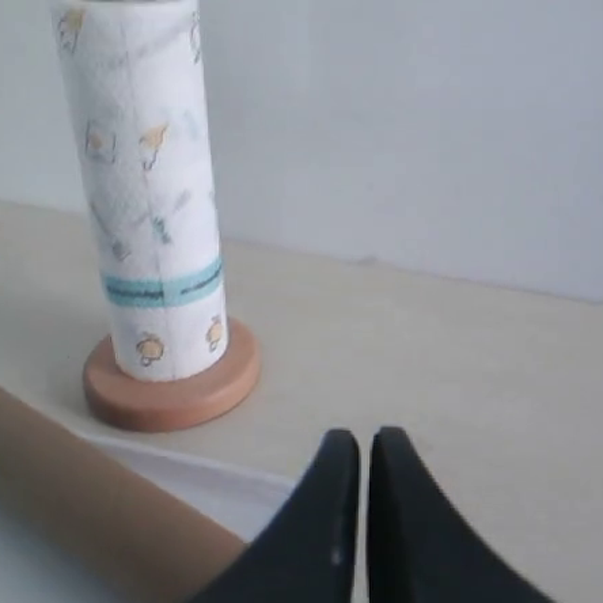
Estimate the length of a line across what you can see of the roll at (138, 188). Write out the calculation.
True size: about 7.7 cm
Edge pixels: (86, 193), (213, 181)
Size in pixels = sqrt((213 - 86)^2 + (193 - 181)^2) = 128 px
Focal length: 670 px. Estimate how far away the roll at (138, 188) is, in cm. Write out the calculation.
Depth = focal length * true size / size in pixels = 670 * 7.7 / 128 = 40.3 cm
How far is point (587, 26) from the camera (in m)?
0.512
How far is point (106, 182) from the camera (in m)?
0.406
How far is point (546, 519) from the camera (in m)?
0.408
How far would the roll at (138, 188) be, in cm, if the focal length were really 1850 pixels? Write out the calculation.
Depth = focal length * true size / size in pixels = 1850 * 7.7 / 128 = 111.3 cm
